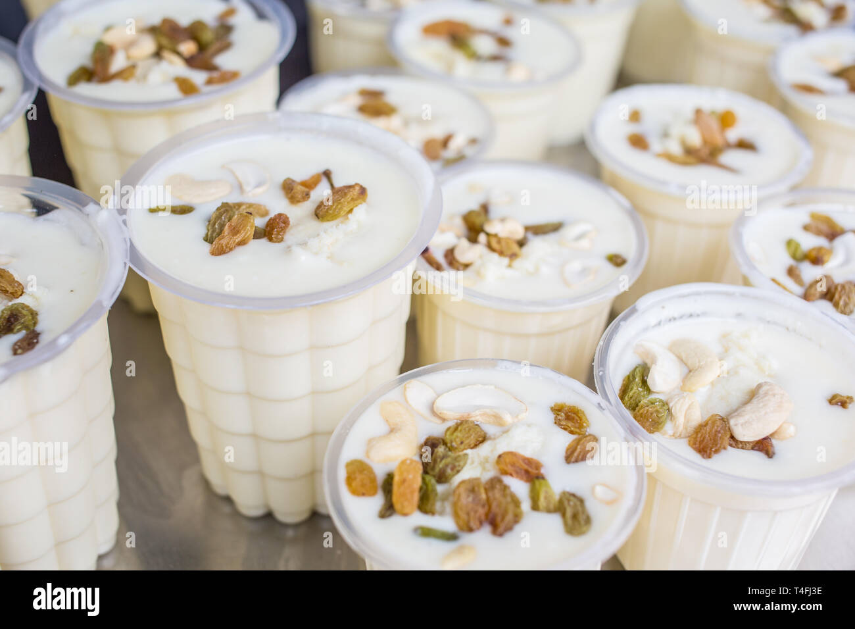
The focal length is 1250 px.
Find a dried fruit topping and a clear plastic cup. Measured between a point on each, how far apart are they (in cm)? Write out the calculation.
Dried fruit topping: pixel (502, 506), depth ≈ 33.5 cm
Clear plastic cup: pixel (283, 341), depth ≈ 36.8 cm
Offset across the image ≈ 7.6 cm
Depth offset = 36.8 - 33.5 = 3.3 cm
Total distance = √(offset across the image² + depth offset²) = √(7.6² + 3.3²) = 8.3 cm
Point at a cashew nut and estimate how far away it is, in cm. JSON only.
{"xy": [395, 436], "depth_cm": 35.0}
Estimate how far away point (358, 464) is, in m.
0.34
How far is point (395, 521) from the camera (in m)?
0.33
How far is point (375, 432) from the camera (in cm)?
35.4
